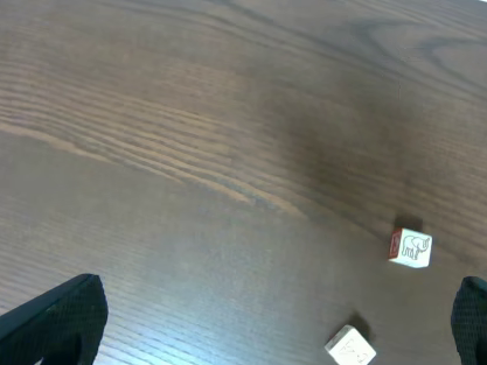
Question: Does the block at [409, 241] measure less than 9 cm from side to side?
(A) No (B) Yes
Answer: (B) Yes

